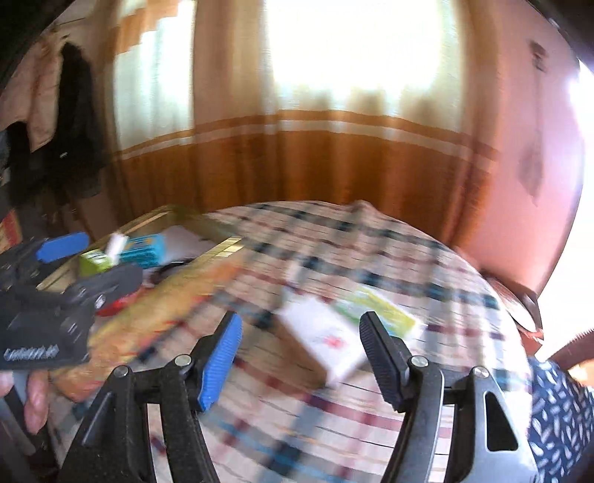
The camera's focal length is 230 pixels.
The checked desk at pixel (334, 416) or the tray at pixel (219, 250), which one's closer?
the checked desk
Find the distance between the spot at (165, 109) and the camera. A rough figure will do.
around 742 millimetres
Report the depth value at the spot at (118, 231). A rough figure will do.
around 272 millimetres
The spot at (363, 361) is less than 71 millimetres from camera, true?
nope
Can you tell how far the spot at (216, 224) is from the camera? A rough figure will do.
around 299 millimetres
Let me know the depth of the spot at (180, 187). A rough figure will do.
around 925 millimetres
Report the depth value at the spot at (192, 175). A rough figure will do.
around 845 millimetres
How far off is the spot at (404, 362) from whoever took this picture? A rough figure will do.
around 72 millimetres
